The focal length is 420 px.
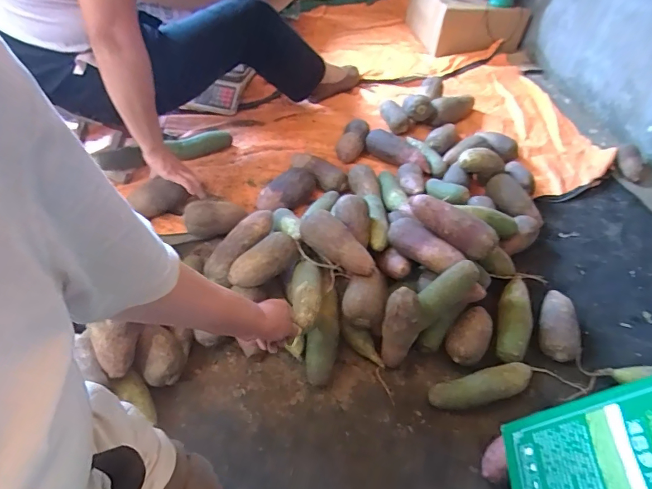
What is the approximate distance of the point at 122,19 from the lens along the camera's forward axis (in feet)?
2.249

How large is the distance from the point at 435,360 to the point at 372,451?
207 mm

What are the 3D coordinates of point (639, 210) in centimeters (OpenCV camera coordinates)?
(76.8, -8.4, 102.0)

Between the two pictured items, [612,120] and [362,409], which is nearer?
[362,409]

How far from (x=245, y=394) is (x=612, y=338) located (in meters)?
0.721

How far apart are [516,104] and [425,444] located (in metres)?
1.107

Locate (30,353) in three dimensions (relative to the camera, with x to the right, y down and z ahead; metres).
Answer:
(-0.138, 0.051, 0.203)

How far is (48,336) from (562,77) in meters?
1.609

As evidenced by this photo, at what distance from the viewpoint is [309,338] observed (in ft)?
2.483

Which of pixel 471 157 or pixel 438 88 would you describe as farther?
pixel 438 88

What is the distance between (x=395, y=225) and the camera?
2.765 feet

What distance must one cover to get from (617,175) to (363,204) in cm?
80.4

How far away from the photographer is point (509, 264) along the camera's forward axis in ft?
2.861

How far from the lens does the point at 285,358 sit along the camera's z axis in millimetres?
795

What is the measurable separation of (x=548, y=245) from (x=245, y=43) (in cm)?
87.4

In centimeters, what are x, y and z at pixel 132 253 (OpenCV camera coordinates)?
(-13.9, 0.7, 30.8)

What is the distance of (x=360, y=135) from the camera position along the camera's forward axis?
115.6 centimetres

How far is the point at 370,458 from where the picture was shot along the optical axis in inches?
26.97

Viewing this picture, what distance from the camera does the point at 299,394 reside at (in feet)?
2.461

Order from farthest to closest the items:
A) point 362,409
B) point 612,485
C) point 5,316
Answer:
point 362,409 → point 612,485 → point 5,316

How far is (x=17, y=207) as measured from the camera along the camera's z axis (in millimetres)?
204

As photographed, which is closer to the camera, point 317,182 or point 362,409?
point 362,409

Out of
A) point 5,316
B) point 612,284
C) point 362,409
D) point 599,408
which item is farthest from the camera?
point 612,284
